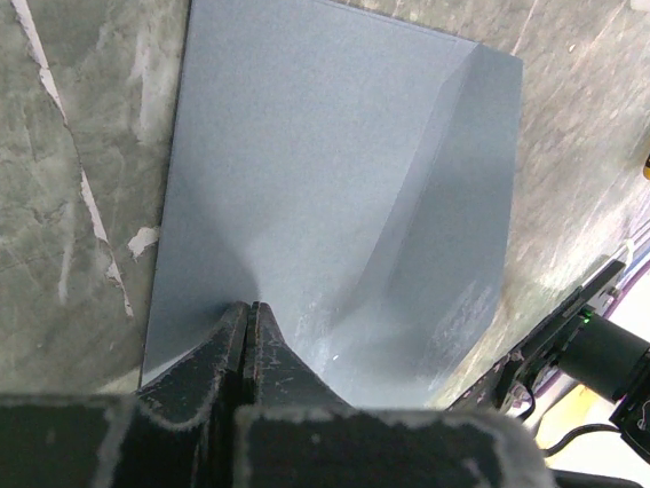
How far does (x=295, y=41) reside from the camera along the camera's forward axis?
11.7 centimetres

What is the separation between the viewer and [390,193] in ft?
0.581

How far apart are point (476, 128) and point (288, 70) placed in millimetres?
103

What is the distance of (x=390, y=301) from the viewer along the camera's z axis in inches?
8.59

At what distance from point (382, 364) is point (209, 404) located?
7.19 inches

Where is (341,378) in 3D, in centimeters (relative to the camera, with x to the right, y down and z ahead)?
(0.7, 6.0, 22.3)

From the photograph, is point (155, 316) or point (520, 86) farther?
point (520, 86)

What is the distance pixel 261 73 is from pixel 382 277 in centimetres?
11.0

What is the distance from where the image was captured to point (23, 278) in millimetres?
96

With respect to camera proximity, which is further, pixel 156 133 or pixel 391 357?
pixel 391 357

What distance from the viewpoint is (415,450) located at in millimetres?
33

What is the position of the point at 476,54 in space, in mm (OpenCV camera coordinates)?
(51, -64, 174)

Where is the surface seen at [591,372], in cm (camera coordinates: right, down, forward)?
(23.4, 11.4, 46.1)

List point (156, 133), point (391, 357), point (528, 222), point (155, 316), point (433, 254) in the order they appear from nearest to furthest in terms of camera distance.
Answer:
point (156, 133) < point (155, 316) < point (433, 254) < point (391, 357) < point (528, 222)

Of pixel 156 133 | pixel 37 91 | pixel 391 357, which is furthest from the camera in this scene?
pixel 391 357

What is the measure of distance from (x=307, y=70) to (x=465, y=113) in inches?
3.31

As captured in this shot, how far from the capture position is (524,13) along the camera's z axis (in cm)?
18.4

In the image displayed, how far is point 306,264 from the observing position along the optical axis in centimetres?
16.2

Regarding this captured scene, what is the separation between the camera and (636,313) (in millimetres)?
754

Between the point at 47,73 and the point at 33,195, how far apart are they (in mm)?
23

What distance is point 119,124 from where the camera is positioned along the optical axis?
0.097 meters

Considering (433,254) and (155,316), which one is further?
(433,254)

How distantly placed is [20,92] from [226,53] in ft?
0.140
